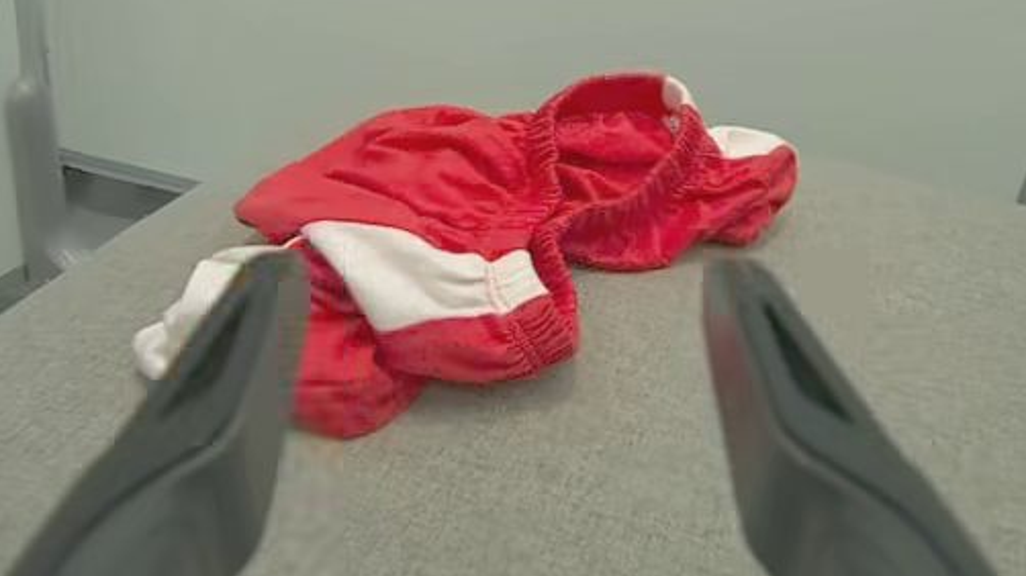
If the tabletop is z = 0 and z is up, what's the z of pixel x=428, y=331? Pixel x=428, y=331 is 32 mm above the tabletop.
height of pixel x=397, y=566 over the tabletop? Pixel x=397, y=566 is 0 mm above the tabletop.
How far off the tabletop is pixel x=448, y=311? Relative to the tabletop, the height of pixel x=448, y=311 is 33 mm.
